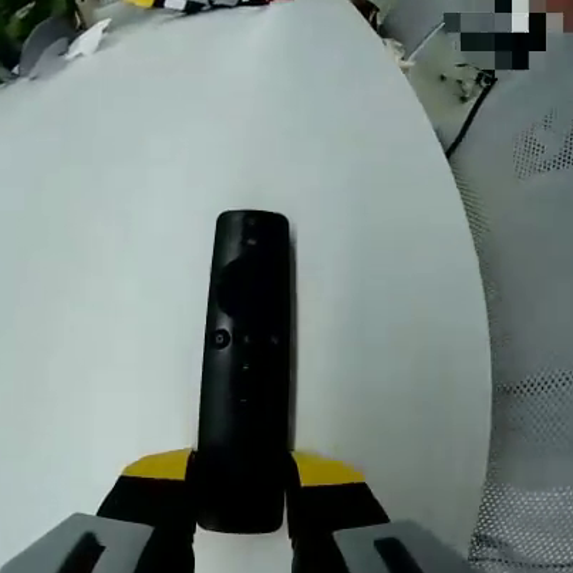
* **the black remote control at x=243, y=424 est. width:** 3.4 cm
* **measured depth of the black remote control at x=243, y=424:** 10.5 cm
